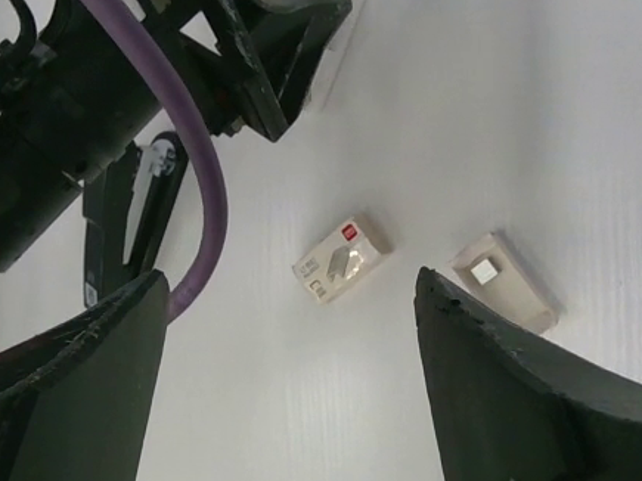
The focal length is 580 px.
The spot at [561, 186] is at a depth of 30.3 cm.
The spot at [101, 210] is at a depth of 39.4 cm.
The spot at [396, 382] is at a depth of 35.6 cm.
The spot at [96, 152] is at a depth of 22.4 cm.
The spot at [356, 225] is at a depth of 34.5 cm.
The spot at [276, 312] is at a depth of 39.6 cm.
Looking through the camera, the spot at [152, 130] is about 44.8 cm away.
